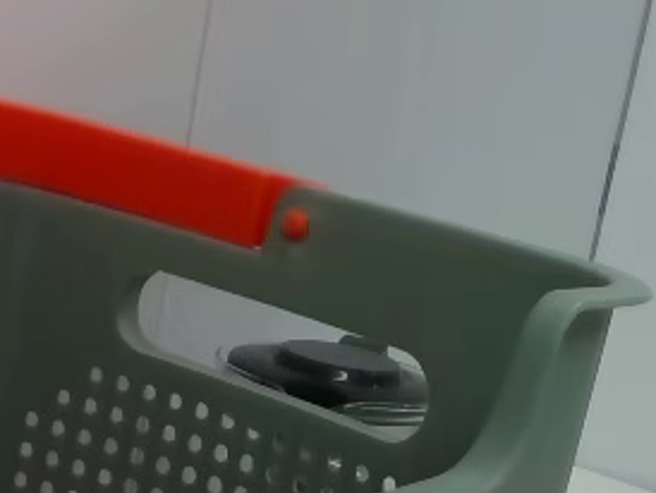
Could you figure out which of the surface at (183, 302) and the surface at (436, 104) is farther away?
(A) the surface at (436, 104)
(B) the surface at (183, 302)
A

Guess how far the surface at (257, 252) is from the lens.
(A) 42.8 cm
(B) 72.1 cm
A

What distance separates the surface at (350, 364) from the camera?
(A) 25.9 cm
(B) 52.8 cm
B

